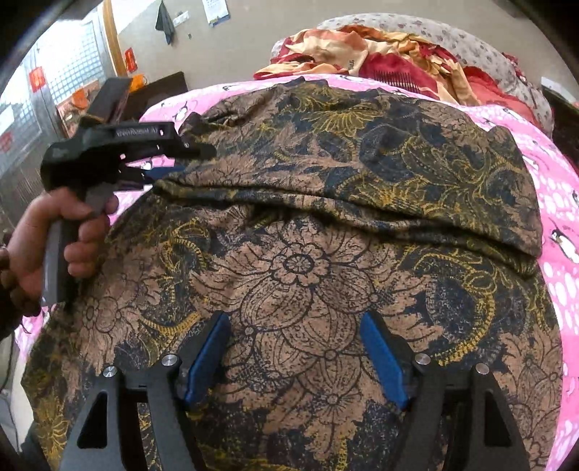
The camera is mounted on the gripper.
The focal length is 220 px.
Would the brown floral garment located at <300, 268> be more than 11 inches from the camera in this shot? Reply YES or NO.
NO.
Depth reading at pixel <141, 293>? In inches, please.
5.3 inches.
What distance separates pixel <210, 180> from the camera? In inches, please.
7.4 inches.
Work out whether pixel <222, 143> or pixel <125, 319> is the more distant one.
Pixel <222, 143>.
